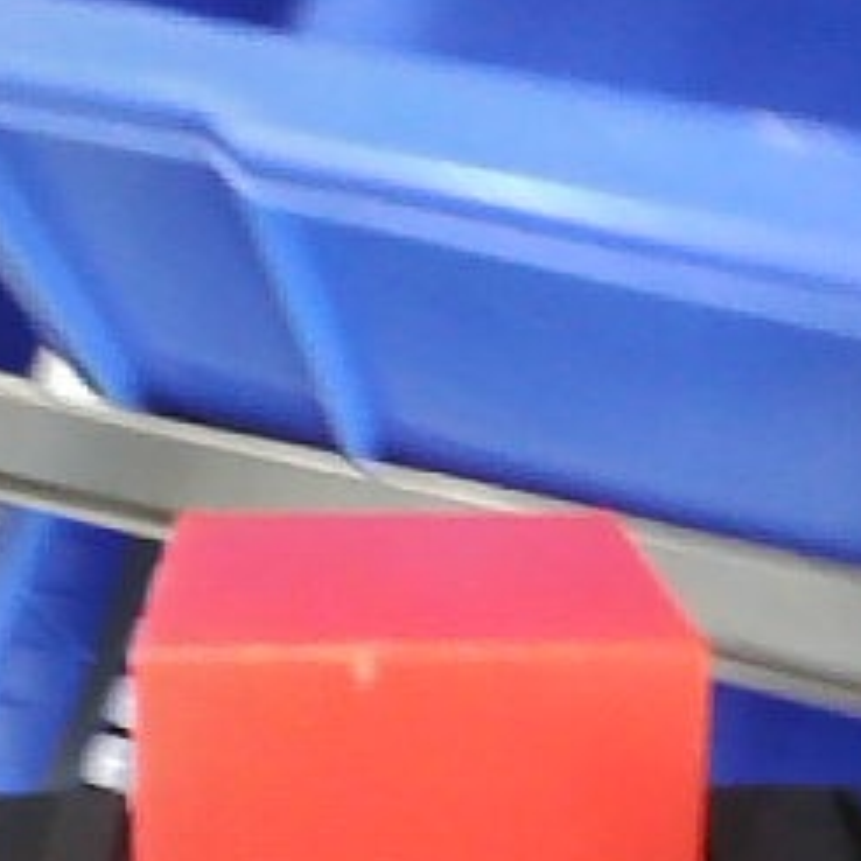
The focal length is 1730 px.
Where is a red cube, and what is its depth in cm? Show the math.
Position in the image: (421, 827)
Endpoints: (134, 841), (701, 841)
Size in pixels = 701 − 134 = 567 px
Actual size ≈ 3.4 cm
Distance from the camera = focal length × actual size ÷ size in pixels = 1730 × 3.4 ÷ 567 = 10.4 cm
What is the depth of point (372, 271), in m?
0.34
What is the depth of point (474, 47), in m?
0.51
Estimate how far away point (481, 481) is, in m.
0.43
